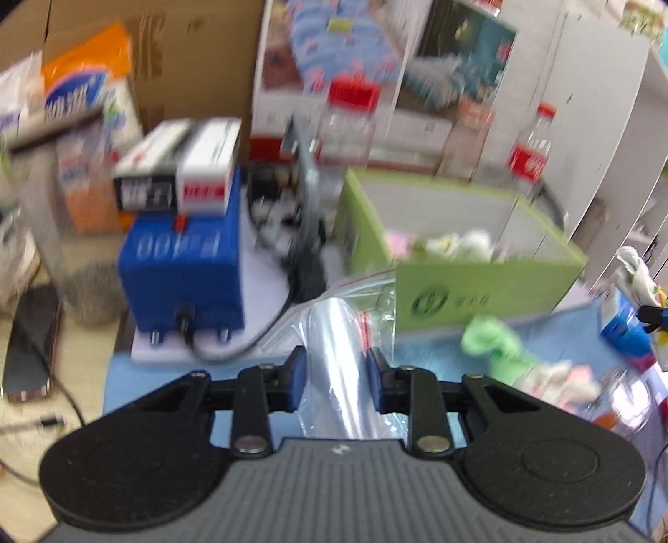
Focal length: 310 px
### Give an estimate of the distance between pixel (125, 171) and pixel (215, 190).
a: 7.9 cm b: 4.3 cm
a

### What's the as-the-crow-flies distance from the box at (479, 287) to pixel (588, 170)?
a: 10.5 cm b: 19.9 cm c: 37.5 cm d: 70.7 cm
c

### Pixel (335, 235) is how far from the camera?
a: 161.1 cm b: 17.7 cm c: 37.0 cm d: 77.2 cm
c

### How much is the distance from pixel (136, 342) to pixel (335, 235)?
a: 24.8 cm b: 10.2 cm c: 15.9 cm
a

